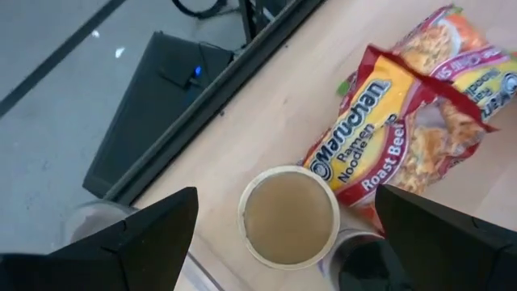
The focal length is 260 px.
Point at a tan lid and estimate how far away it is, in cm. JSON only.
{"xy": [291, 217], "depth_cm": 14.8}
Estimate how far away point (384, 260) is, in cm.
13.9
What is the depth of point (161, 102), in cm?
67.2
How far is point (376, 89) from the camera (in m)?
0.20
